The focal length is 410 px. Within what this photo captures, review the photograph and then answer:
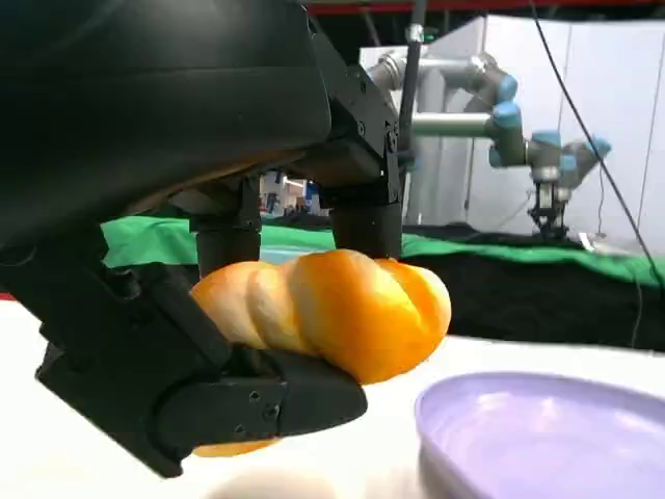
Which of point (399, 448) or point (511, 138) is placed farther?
point (511, 138)

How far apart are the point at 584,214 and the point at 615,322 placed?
124.2 centimetres

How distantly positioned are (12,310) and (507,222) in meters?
1.752

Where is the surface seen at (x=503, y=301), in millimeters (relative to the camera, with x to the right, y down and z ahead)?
(289, 89, 713)

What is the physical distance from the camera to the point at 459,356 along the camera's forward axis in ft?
1.415

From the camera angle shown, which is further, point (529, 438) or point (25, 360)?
point (25, 360)

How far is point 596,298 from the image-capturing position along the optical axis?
677 mm

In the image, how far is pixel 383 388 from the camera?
1.080ft

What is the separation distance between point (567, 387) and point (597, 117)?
187.0 cm

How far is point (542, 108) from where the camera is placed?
1776mm

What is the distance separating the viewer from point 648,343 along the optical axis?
2.127ft

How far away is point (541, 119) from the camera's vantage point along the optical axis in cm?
178.1

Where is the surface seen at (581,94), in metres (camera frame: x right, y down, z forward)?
(1.056, -0.685, 1.759)

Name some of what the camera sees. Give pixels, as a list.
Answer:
- roll [333, 311]

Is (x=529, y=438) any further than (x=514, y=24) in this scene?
No

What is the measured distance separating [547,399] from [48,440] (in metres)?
0.315

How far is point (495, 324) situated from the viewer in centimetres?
71.0

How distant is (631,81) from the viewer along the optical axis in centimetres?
171.0
